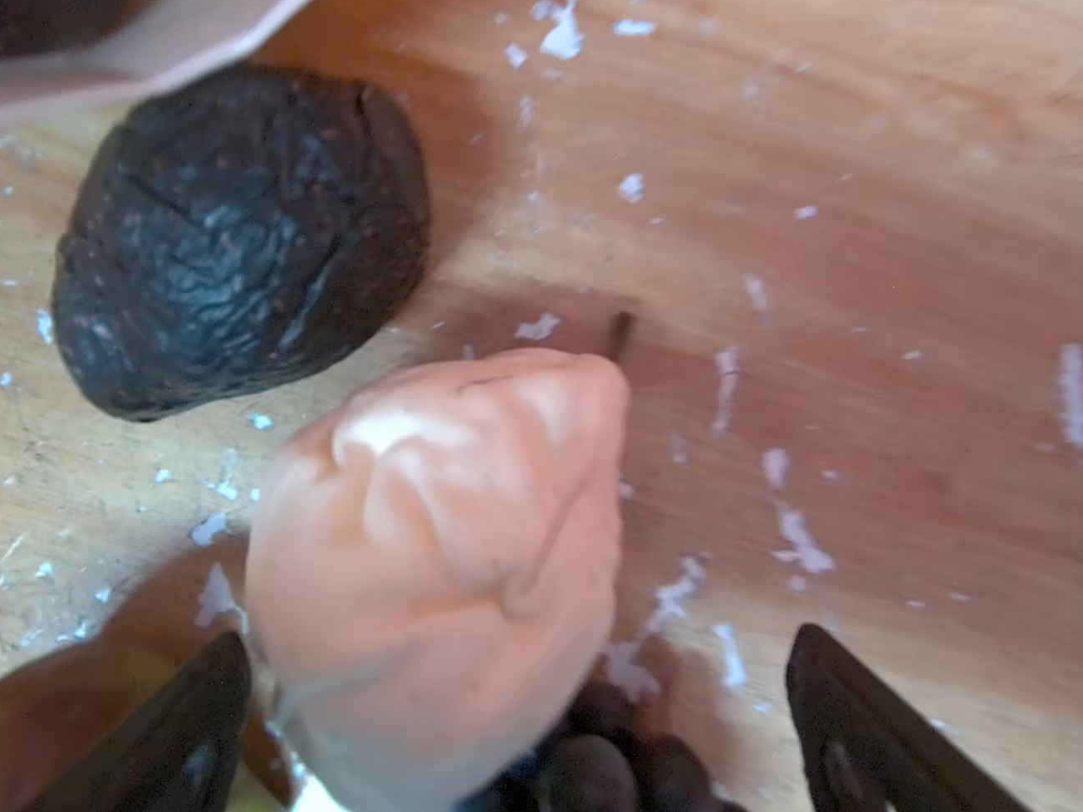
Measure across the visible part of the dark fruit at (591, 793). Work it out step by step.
Actual size ≈ 1.8 cm
Edges: (537, 793), (636, 793)
Size in pixels = 636 − 537 = 99 px
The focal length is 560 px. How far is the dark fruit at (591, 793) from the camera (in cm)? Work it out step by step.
Depth = focal length × actual size / size in pixels = 560 × 1.8 / 99 = 10.2 cm
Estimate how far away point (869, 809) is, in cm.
8.0
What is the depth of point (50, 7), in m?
0.105
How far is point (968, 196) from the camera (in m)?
0.163
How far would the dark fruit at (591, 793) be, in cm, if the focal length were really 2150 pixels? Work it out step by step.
Depth = focal length × actual size / size in pixels = 2150 × 1.8 / 99 = 39.1 cm
